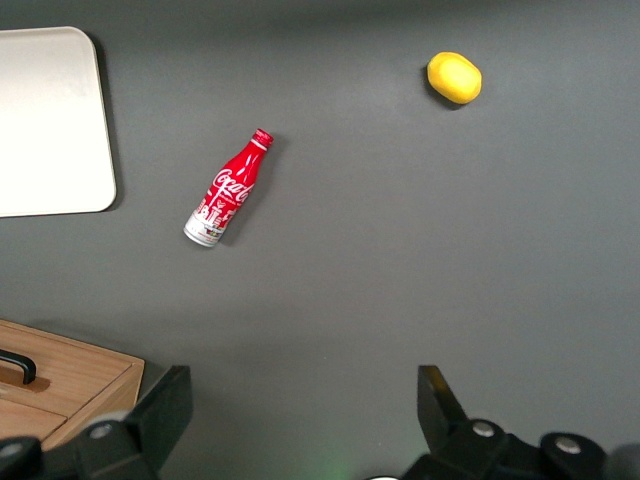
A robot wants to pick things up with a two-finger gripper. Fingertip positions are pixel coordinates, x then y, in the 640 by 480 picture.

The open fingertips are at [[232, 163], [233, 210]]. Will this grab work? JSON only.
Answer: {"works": false, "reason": "too_narrow"}

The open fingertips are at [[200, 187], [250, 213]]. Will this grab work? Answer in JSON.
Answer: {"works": true}

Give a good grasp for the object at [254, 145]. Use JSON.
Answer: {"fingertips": [[212, 173], [252, 200]]}

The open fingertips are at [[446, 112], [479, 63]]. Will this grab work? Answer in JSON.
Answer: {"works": true}

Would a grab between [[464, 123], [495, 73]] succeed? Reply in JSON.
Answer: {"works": false, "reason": "slips"}

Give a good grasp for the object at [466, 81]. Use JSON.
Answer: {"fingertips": [[431, 103], [470, 55]]}

